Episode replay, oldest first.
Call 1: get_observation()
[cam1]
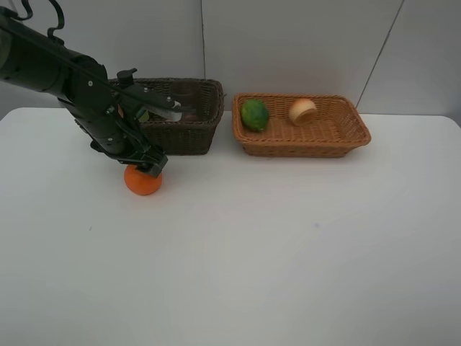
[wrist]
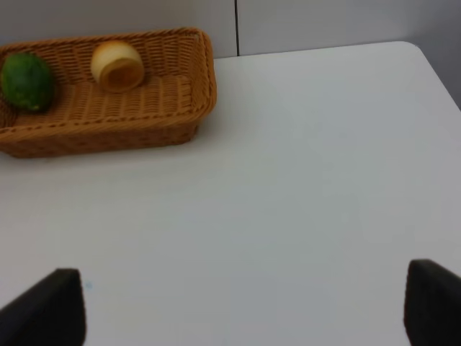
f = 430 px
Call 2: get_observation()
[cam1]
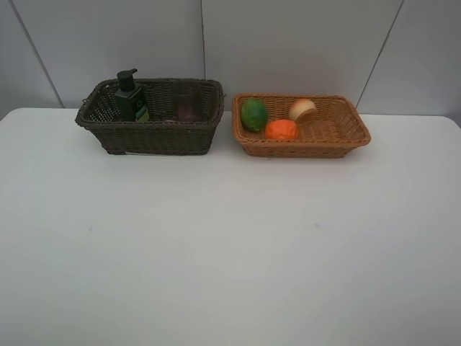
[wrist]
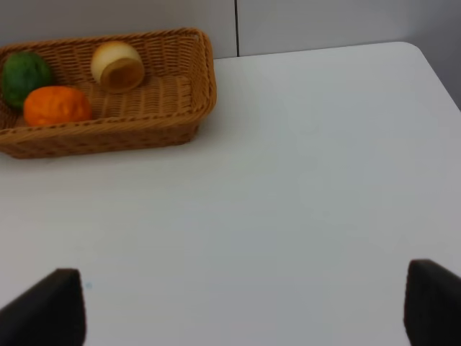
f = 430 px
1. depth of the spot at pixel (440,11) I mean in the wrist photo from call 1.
Close to 63.8 cm.
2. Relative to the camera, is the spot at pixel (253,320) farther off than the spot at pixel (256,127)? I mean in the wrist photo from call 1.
No
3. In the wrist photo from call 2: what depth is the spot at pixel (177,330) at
Estimated at 37.5 cm.
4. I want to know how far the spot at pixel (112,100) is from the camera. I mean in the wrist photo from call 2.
Around 62.1 cm.
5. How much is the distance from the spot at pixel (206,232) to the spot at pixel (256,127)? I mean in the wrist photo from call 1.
About 17.3 cm, straight-line.
